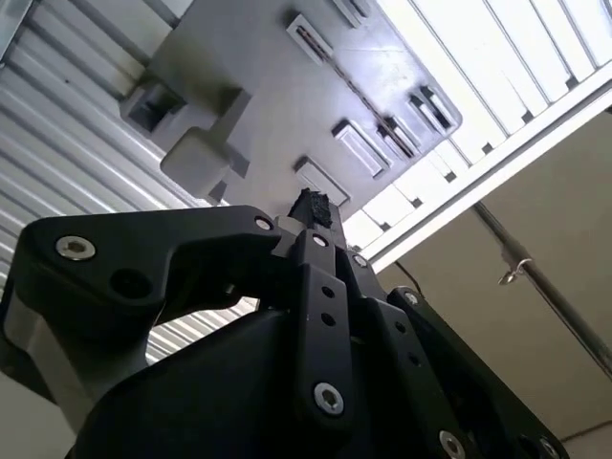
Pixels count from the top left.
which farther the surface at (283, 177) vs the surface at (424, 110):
the surface at (283, 177)
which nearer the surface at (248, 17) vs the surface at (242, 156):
the surface at (248, 17)
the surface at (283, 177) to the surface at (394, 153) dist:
10.2 cm
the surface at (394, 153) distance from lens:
33.5 cm
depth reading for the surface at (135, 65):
30.3 cm
